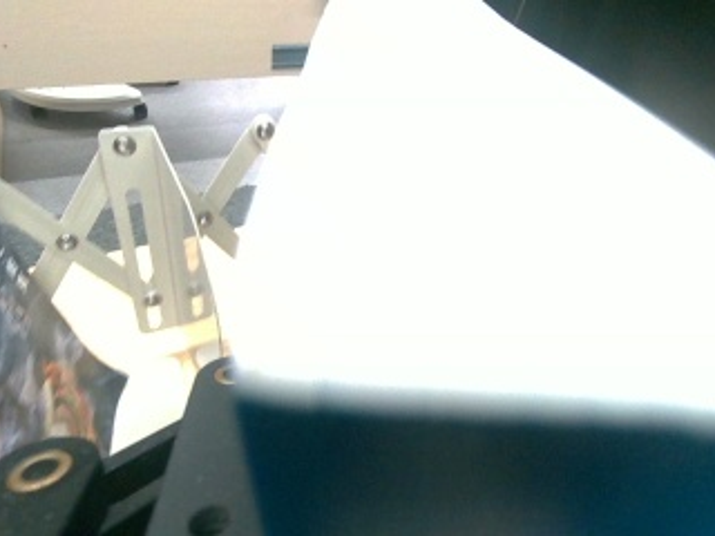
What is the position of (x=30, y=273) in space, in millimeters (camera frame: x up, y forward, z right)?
(-3, 223, -152)

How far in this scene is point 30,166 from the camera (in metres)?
1.53

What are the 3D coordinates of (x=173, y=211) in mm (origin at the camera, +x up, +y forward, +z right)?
(29, 249, -95)

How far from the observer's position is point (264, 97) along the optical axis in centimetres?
210.6

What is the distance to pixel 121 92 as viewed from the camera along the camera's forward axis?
172.7cm

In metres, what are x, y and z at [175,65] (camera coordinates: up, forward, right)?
(0.559, 1.331, -0.503)

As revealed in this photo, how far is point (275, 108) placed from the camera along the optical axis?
6.725ft

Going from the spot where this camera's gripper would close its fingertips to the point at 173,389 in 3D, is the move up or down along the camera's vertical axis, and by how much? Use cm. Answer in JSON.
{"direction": "down", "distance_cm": 6.6}

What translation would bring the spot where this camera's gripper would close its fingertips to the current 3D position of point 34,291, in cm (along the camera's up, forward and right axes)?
(-0.4, 11.0, -16.0)

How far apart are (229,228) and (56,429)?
13.2cm

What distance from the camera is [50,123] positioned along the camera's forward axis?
172.9 centimetres

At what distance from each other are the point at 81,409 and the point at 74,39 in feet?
4.16

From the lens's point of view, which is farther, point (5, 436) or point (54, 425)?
point (54, 425)

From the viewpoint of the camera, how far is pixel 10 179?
1.46 meters

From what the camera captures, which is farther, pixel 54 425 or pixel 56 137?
pixel 56 137

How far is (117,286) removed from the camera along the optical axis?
26.6 centimetres

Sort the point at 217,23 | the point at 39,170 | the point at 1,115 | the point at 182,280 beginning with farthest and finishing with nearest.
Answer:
the point at 1,115
the point at 39,170
the point at 217,23
the point at 182,280

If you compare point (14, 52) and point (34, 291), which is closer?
point (34, 291)

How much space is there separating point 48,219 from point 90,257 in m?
0.03

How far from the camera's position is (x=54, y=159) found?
157.6 centimetres

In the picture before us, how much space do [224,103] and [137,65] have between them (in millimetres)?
739

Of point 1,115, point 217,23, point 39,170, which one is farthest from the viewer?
point 1,115

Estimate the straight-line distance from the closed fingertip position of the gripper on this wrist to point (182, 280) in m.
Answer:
0.20

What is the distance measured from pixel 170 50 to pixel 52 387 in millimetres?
1304

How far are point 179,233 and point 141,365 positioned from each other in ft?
0.32

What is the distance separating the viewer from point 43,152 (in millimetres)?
1595
